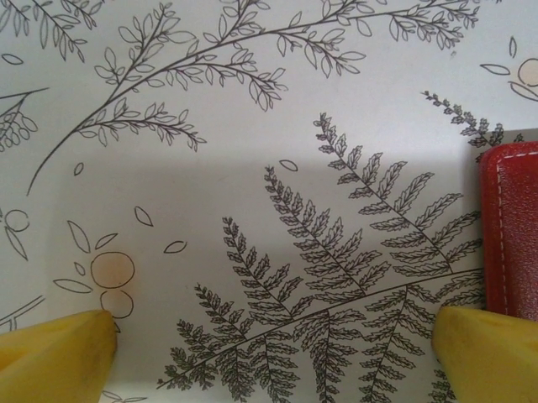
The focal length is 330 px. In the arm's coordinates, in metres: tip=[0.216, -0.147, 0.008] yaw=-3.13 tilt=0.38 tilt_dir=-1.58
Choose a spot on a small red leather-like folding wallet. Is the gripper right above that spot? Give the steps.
Small red leather-like folding wallet: pixel (508, 167)
Going straight down, the gripper lands at: (278, 321)
Gap right in the image ≈ 0.057 m
Gap up in the image ≈ 0.042 m
Image right, in the arm's axes = (cos(yaw), sin(yaw)) = (cos(-3.13), sin(-3.13)) = (-1.000, -0.012)
Image up, in the arm's axes = (-sin(yaw), cos(yaw)) = (0.012, -1.000)
Move = gap right * image right + gap up * image up = 0.057 * (-1.000, -0.012) + 0.042 * (0.012, -1.000) = (-0.056, -0.043) m
New position = tip + move = (0.216, -0.147) + (-0.056, -0.043) = (0.160, -0.190) m
Distance to move = sqrt((-0.056)^2 + (-0.043)^2) = 0.071 m
Lined up (within 0.02 m)? 0.071 >= 0.02, so no
